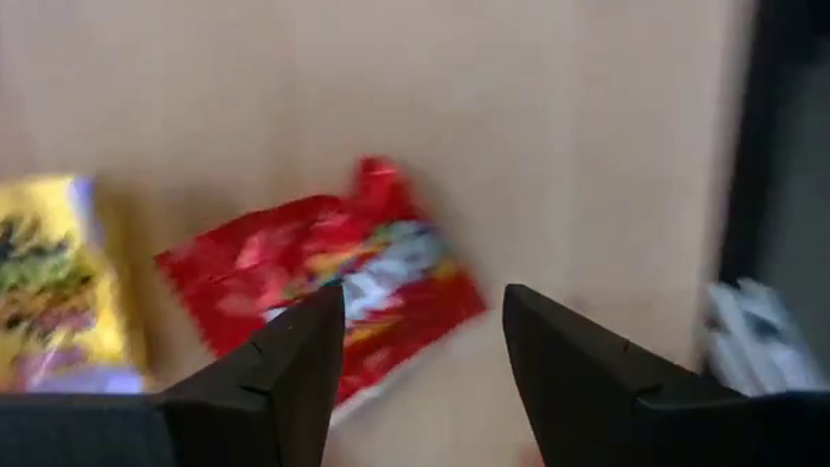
From fingertips to the red candy at pixel (374, 267), what's the distance, in inches? Just the number. Answer: 1.2
Please report the distance between the fingertips and the yellow candy at pixel (28, 284). In inches, please. Just the number. Answer: 4.3
